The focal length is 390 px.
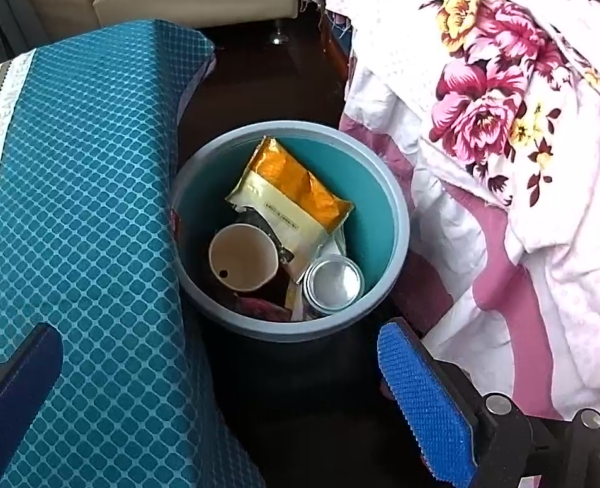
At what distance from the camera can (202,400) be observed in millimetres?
272

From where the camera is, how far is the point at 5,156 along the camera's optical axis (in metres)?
0.321

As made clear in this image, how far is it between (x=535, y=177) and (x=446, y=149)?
11.1 cm

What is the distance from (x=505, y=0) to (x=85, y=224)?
54.3 cm

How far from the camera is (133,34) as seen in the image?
0.431m

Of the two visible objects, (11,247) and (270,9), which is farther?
(270,9)

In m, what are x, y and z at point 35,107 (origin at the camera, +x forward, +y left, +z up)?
(0.357, 0.305, 0.161)

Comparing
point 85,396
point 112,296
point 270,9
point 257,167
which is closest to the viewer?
point 85,396

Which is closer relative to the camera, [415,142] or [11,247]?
[11,247]

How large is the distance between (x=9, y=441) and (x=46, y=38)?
126.3 cm

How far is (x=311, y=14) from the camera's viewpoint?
135.4 cm

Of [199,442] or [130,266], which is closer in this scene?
[199,442]

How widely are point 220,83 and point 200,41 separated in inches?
26.10

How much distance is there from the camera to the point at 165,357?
23.3cm

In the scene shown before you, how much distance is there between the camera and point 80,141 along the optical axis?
0.330 metres

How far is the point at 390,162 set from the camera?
23.82 inches

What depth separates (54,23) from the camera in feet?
2.852

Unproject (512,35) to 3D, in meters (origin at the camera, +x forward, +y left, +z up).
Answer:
(0.312, -0.230, 0.200)

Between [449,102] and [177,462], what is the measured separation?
39.3 cm

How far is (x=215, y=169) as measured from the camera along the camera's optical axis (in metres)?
0.408

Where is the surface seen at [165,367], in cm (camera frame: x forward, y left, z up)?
(23.0, 8.4, -8.1)

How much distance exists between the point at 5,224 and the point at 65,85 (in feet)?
0.668

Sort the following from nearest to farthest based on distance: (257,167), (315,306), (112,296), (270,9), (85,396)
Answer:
(85,396) < (112,296) < (315,306) < (257,167) < (270,9)
